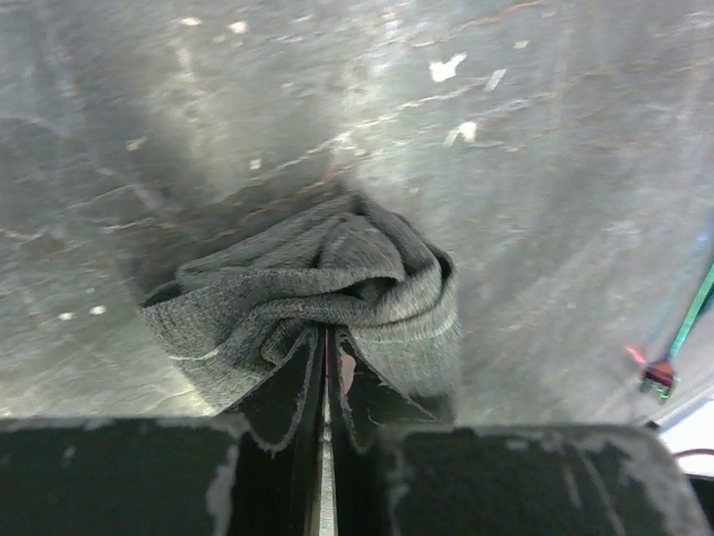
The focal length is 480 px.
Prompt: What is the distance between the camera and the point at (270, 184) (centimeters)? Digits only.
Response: 13.1

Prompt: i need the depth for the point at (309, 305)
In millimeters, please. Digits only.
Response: 138

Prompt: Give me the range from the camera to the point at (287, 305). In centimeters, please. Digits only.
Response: 13.6

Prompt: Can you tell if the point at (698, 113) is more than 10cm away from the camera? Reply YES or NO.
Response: YES

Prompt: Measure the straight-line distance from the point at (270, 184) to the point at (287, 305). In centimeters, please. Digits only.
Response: 3.4

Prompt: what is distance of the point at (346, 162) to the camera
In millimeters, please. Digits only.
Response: 141

